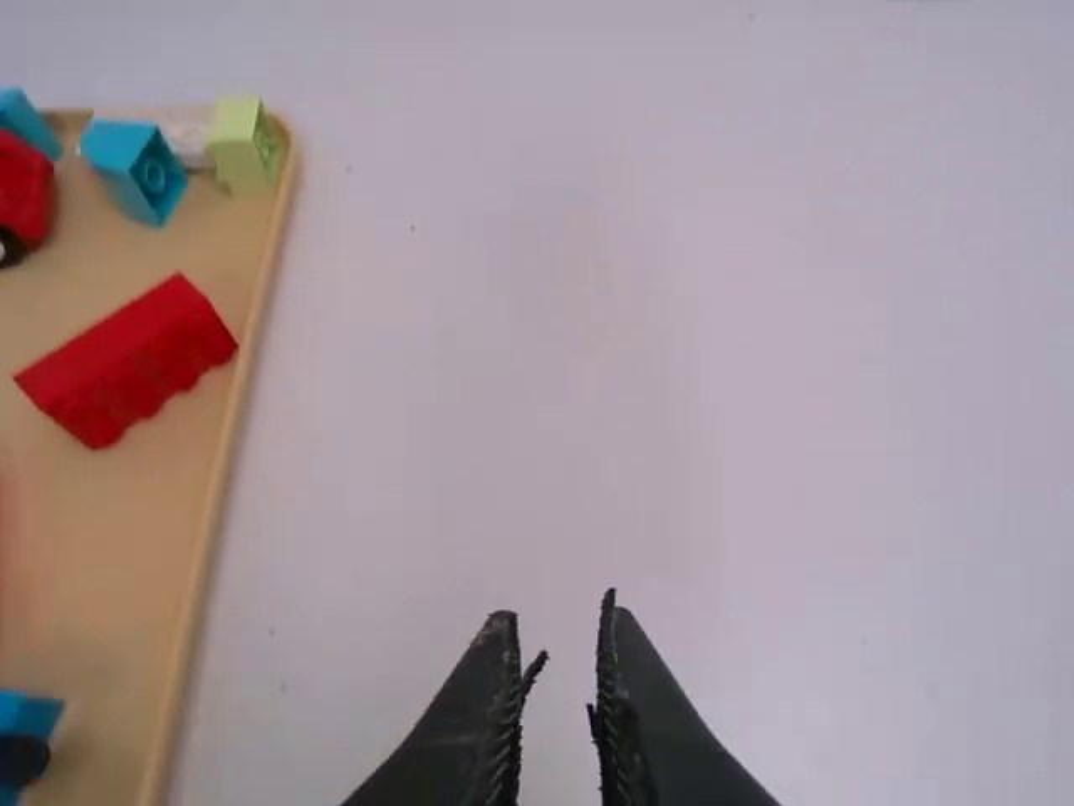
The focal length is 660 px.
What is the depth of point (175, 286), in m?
0.240
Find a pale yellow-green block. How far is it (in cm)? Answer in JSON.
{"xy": [247, 143], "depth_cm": 28.9}
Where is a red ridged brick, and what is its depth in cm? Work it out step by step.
Position in the image: (126, 361)
Endpoints: (99, 320), (159, 410)
Size in the image = sqrt((159 - 99)^2 + (410 - 320)^2) = 108 px
Real size ≈ 3.7 cm
Depth = focal length * real size / size in the image = 660 * 3.7 / 108 = 22.6 cm
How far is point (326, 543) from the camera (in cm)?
22.4
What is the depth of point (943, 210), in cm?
30.9
